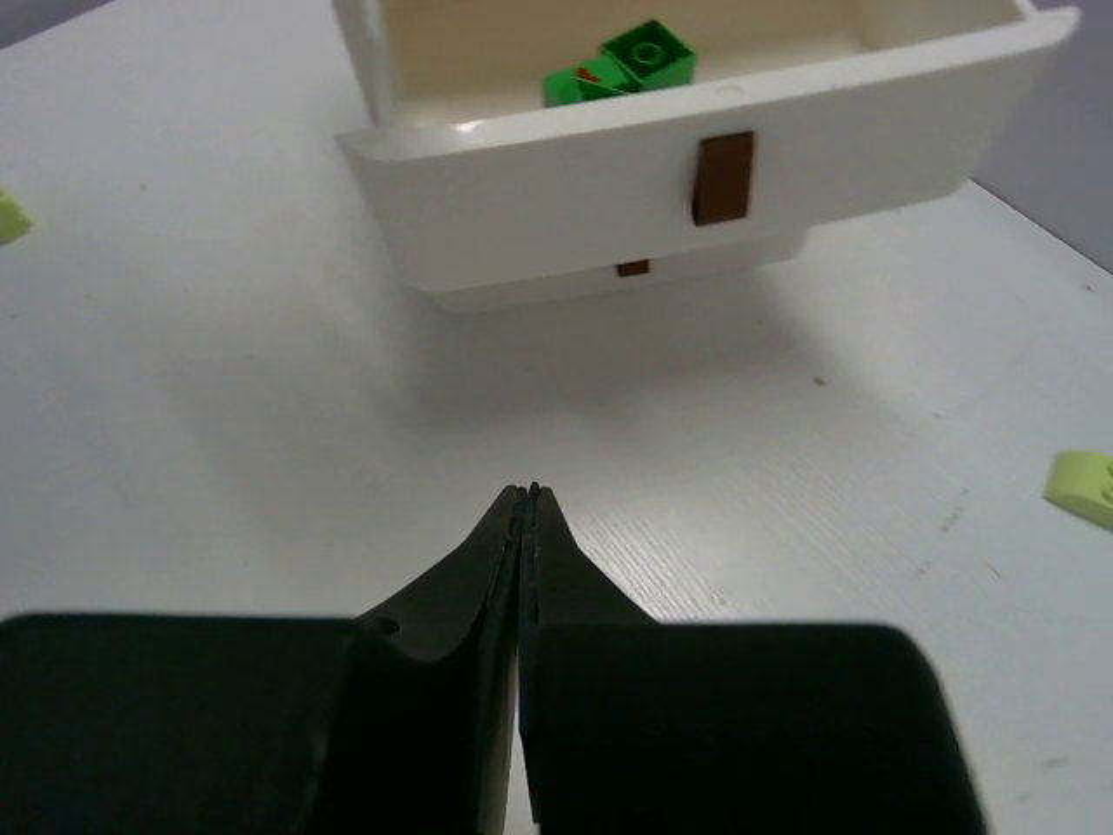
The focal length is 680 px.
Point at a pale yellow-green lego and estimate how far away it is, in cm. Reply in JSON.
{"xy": [1080, 486], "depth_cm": 38.3}
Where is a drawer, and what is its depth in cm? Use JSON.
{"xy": [872, 103], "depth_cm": 24.3}
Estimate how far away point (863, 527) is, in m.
0.393
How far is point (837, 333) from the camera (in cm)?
45.2
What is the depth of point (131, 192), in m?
0.533
